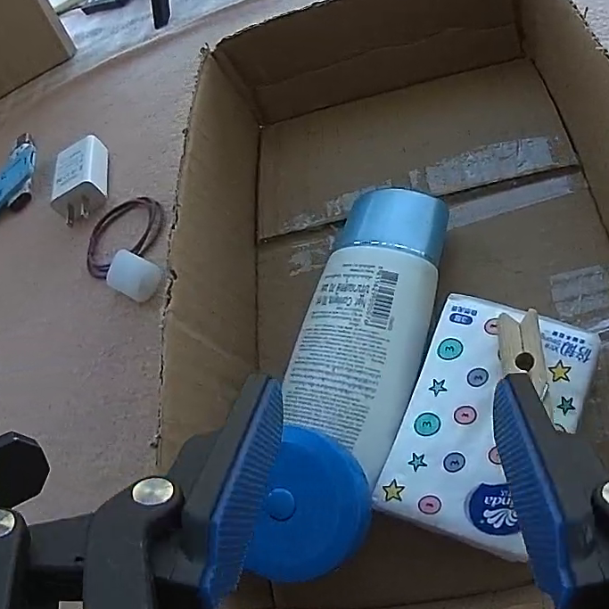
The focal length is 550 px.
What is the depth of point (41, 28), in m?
0.423
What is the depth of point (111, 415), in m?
0.237
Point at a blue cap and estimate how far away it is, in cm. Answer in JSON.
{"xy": [405, 219], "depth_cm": 21.1}
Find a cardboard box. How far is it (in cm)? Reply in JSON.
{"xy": [464, 83], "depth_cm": 27.9}
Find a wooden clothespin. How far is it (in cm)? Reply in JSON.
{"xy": [518, 341], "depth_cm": 15.8}
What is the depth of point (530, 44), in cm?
26.5
